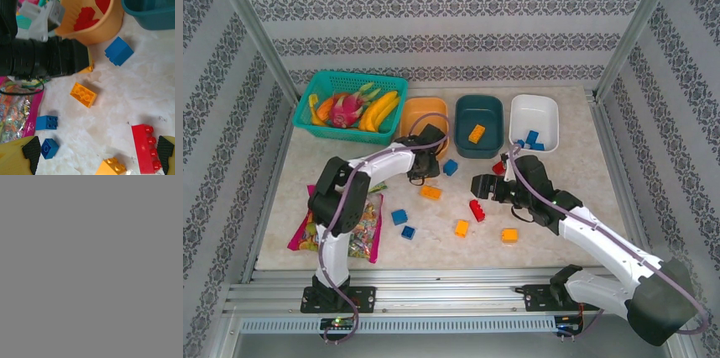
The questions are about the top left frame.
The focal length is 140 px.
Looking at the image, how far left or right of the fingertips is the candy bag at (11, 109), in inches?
From here, 9.5 in left.
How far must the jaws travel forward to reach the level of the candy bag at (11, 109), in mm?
Around 264 mm forward.
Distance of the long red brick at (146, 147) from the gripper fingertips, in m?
0.127 m, roughly.
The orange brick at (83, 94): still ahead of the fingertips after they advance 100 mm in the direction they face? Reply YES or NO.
YES.
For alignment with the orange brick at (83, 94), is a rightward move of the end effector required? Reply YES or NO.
NO.
